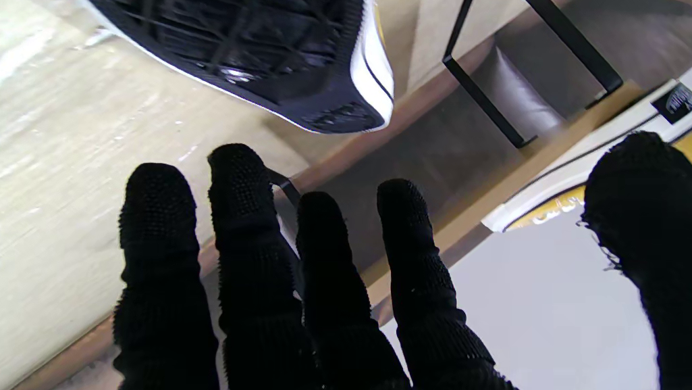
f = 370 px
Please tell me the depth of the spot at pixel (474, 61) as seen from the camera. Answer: 50.8 centimetres
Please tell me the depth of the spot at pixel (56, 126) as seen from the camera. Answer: 16.7 centimetres
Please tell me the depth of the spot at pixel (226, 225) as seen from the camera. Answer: 9.7 centimetres
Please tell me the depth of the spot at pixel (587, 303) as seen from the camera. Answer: 44.6 centimetres
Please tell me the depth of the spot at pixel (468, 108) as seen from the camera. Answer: 50.8 centimetres
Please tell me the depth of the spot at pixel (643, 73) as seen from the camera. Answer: 49.5 centimetres
